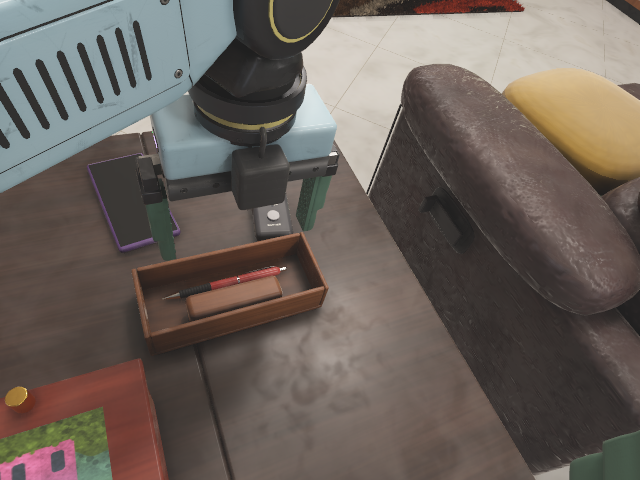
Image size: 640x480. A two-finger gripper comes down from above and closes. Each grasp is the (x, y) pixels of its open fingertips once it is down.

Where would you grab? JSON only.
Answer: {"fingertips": [[121, 304], [203, 303]]}

